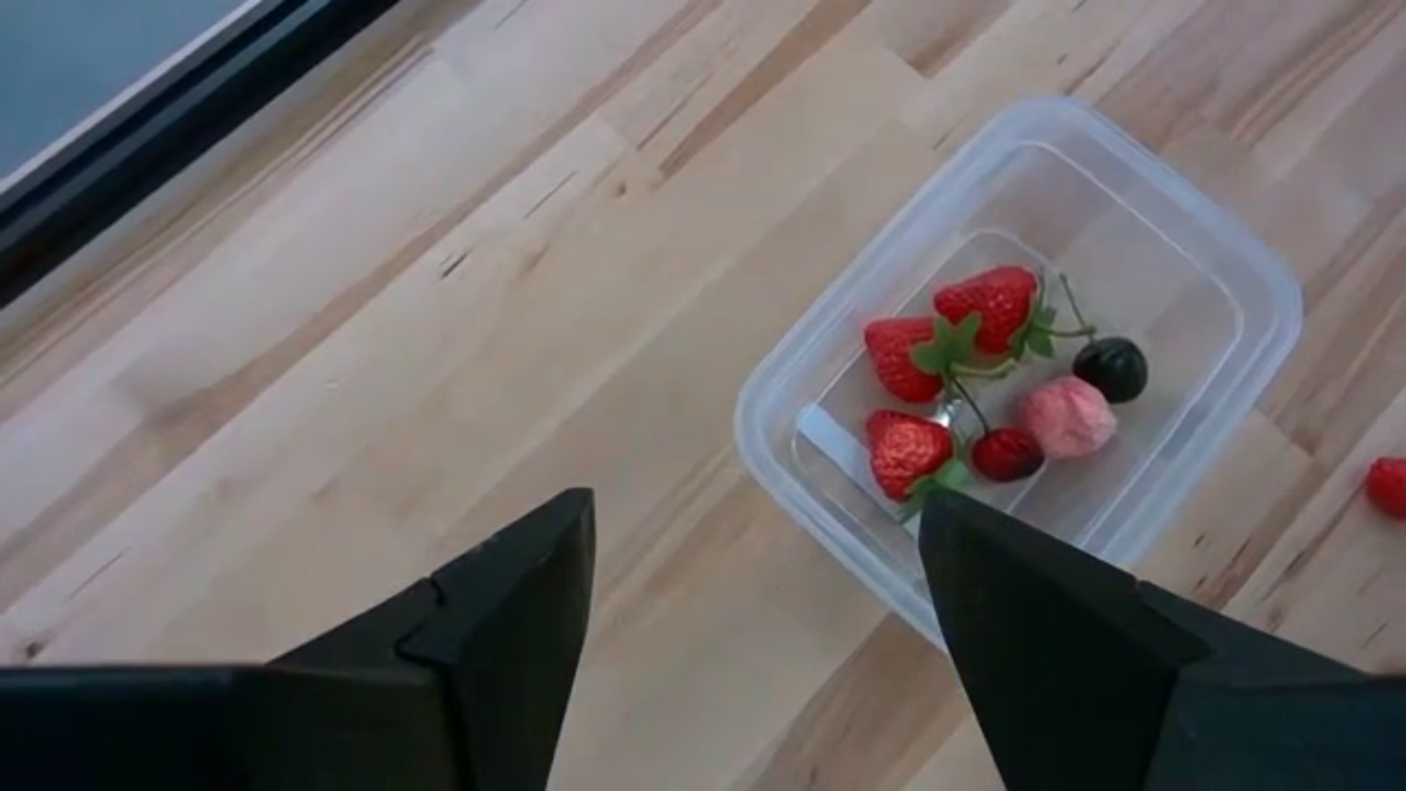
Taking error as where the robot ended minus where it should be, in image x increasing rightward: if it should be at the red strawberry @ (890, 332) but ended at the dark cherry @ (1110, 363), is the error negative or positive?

positive

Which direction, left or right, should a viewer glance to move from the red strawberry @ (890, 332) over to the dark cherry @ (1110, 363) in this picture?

right

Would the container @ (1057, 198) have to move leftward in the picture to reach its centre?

yes

